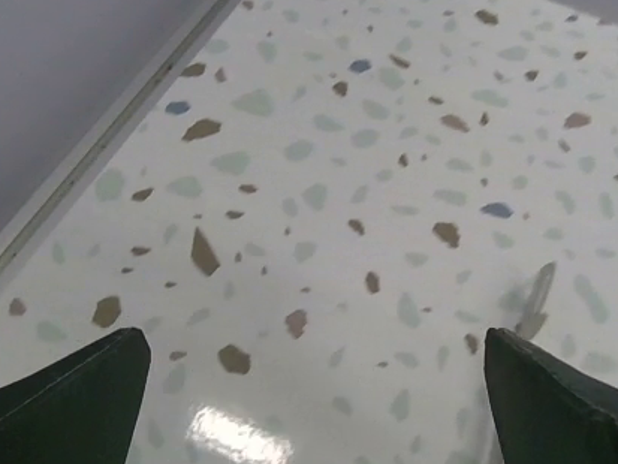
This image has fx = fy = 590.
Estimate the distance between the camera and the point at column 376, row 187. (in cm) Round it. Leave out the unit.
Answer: 37
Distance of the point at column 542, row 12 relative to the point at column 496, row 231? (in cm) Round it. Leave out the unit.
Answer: 22
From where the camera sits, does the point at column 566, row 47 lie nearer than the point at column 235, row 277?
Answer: Nope
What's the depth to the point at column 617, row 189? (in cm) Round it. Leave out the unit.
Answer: 37
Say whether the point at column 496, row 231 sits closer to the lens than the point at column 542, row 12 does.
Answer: Yep
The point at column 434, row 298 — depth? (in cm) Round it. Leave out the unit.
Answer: 33
